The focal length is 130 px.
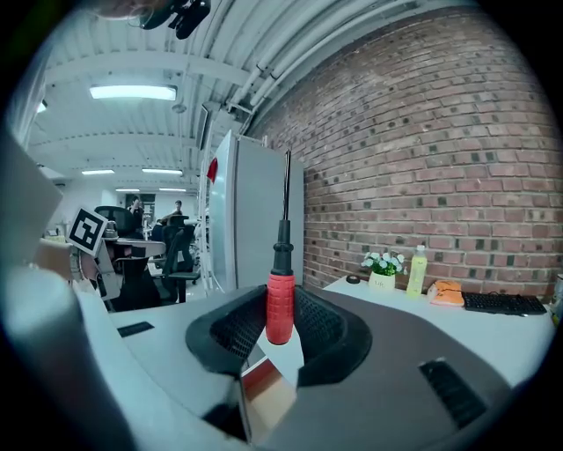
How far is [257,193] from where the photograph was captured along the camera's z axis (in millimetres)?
682

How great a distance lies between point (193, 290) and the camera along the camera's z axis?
5.517ft

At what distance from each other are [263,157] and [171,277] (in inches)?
39.05

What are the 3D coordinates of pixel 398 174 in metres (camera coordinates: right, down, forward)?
(0.547, -0.224, 0.487)

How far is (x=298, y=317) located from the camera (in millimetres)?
94

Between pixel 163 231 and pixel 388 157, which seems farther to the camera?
pixel 163 231

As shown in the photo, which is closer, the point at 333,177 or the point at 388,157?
the point at 388,157

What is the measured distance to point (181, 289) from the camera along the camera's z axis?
762 millimetres

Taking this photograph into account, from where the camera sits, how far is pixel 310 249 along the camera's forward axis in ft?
3.097

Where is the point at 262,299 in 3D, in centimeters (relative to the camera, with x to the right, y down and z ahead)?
(-1.5, 6.2, 9.6)

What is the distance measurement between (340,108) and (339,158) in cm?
36.6

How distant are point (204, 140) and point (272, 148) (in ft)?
5.657

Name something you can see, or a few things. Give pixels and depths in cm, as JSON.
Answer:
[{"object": "handle", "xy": [280, 309], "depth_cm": 9.5}]

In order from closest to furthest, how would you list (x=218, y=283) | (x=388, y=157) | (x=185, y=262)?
1. (x=388, y=157)
2. (x=218, y=283)
3. (x=185, y=262)

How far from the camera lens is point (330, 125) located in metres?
0.763

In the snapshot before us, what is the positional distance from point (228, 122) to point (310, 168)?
1.644 m

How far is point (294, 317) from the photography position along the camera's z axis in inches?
3.81

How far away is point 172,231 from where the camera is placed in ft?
4.778
